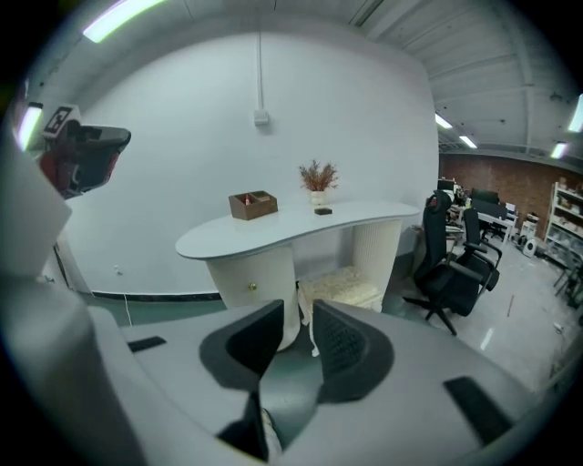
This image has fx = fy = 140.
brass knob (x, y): 251,286
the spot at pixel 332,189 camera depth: 100.9 cm
